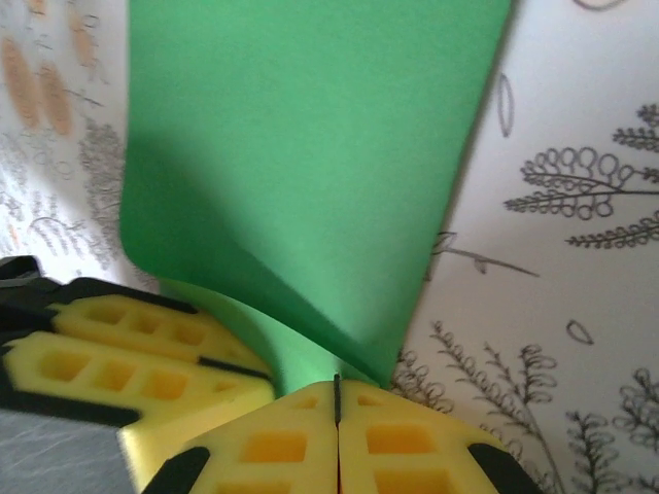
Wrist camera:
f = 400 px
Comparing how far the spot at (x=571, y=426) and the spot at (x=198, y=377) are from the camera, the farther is the spot at (x=198, y=377).
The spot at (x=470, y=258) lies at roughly 7 cm from the camera.
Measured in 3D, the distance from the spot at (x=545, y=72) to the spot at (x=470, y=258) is 3 cm.
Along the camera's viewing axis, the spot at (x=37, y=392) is 8 cm out.
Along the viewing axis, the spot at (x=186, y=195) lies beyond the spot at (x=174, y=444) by 3 cm.
